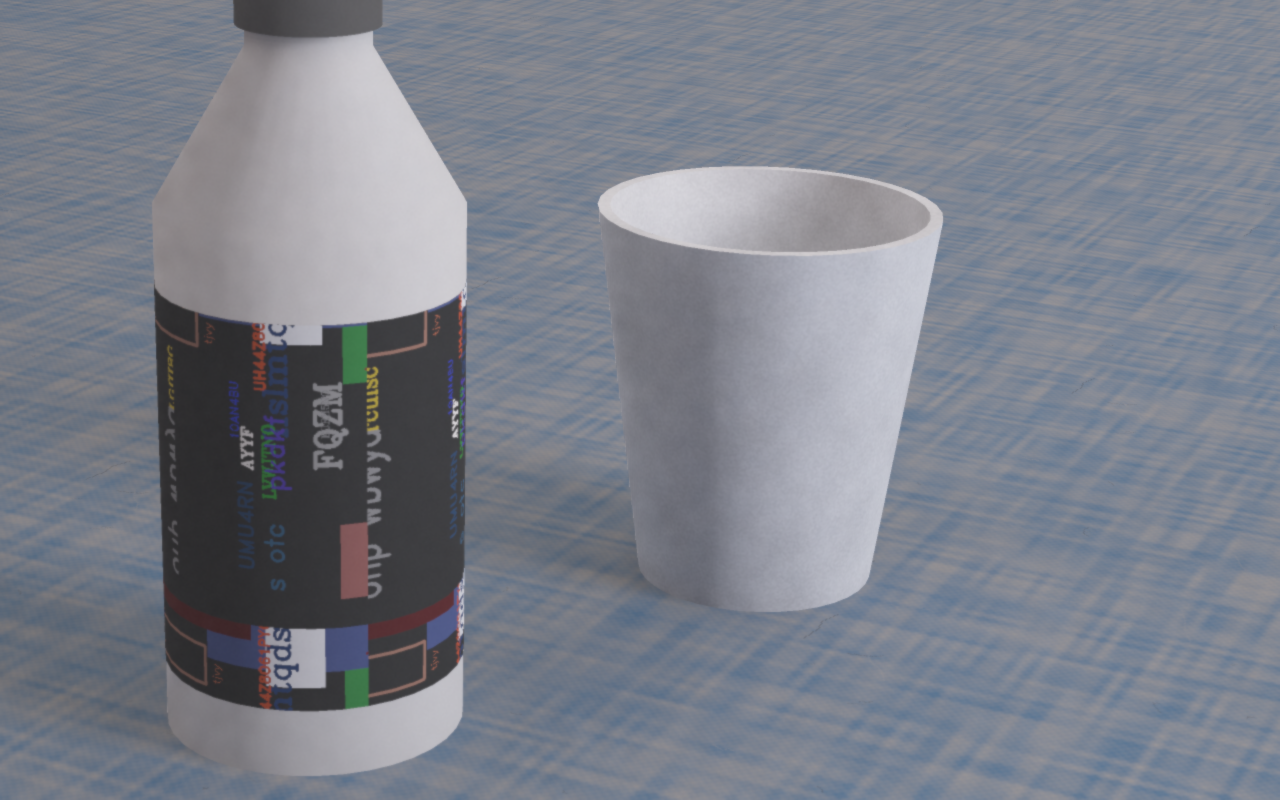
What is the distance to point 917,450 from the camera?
0.764 meters

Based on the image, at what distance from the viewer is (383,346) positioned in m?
0.537

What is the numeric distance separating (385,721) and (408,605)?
0.085 ft

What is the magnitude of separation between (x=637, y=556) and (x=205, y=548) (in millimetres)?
158

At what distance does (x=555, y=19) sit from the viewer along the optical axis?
1354 mm

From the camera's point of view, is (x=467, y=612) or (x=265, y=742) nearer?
(x=265, y=742)

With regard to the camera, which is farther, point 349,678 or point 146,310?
point 146,310

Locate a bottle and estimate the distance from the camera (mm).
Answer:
[311,408], 536 mm

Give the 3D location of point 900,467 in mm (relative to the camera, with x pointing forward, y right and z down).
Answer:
(750, 73, 19)

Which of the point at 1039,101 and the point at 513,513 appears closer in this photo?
the point at 513,513

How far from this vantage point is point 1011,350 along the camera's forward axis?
85.5 centimetres

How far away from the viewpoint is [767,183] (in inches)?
26.99

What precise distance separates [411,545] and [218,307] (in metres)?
0.065

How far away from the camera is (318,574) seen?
1.797ft

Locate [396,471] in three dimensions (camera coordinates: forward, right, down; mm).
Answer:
(547, -50, 15)

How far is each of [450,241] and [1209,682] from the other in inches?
8.27

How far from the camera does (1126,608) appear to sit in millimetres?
660

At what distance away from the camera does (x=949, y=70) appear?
1263mm
